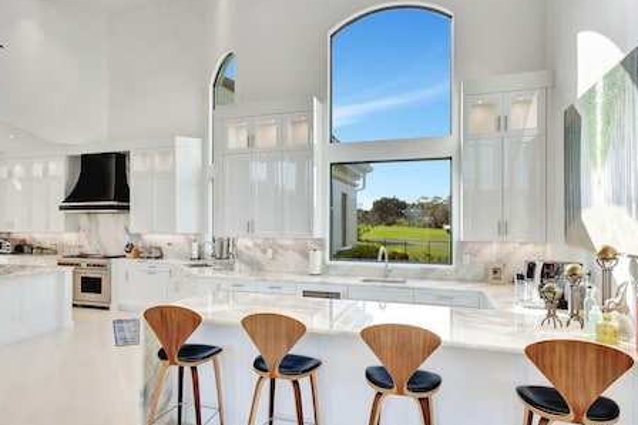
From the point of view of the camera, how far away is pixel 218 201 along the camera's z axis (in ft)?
17.6

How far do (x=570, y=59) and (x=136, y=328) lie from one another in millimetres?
5935

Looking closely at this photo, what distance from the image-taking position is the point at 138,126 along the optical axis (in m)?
7.72

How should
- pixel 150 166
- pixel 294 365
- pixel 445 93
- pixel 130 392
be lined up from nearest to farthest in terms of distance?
1. pixel 294 365
2. pixel 130 392
3. pixel 445 93
4. pixel 150 166

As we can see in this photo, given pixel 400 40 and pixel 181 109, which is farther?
pixel 181 109

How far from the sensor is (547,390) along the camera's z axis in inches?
91.4

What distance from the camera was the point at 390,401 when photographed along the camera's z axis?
109 inches

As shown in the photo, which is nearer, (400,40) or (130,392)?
(130,392)

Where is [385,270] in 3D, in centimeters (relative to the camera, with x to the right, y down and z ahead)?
(73, 65, 505)

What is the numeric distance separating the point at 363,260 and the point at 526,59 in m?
2.72

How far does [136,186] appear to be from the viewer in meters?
7.18

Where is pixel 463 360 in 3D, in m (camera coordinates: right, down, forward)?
(0.83, 0.86, 2.67)

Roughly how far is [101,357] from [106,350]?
276 mm

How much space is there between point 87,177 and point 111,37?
2.66 m

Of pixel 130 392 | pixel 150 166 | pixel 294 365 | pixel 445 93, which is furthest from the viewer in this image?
pixel 150 166

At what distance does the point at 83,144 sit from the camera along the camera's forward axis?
25.0 feet

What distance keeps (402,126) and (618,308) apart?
9.93ft

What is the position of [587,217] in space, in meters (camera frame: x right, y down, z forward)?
(1.85, 0.04, 3.26)

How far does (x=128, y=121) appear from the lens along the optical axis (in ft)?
25.6

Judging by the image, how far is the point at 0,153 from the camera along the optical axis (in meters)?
8.15

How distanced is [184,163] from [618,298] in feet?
19.5

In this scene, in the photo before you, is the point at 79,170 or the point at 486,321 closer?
the point at 486,321

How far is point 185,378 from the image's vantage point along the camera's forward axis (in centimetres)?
330
